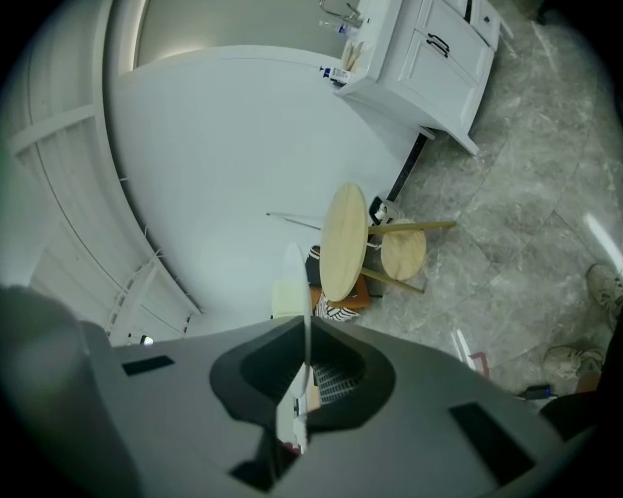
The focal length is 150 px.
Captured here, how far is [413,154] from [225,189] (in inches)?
63.36

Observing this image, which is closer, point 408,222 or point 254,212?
point 408,222

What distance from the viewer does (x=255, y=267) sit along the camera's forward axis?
6.187 ft

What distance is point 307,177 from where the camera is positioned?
111.0cm

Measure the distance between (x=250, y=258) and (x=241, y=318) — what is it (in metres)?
1.973

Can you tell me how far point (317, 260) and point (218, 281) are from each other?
1583mm

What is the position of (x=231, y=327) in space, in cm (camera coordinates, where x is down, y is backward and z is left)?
(166.3, -277.9, 167.9)

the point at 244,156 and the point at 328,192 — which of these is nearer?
the point at 244,156

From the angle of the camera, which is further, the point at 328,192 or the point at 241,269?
the point at 241,269

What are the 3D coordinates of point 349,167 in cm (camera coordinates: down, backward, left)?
(-63.5, -106.9, -29.7)

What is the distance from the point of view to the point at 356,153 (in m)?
0.989

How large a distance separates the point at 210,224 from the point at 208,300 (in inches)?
79.94

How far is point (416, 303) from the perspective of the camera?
960 millimetres

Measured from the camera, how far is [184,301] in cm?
227.3

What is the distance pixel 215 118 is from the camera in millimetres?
718

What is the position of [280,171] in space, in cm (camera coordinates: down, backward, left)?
(-58.9, -105.8, 23.7)

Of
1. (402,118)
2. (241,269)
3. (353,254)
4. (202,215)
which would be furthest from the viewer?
(241,269)

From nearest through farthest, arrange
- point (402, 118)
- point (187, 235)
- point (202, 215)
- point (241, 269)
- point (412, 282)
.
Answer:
point (402, 118) → point (412, 282) → point (202, 215) → point (187, 235) → point (241, 269)

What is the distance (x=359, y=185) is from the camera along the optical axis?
1.188m

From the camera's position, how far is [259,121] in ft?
2.576

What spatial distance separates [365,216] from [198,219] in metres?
1.544

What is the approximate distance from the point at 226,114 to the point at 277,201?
766mm

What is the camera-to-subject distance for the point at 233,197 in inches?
46.08
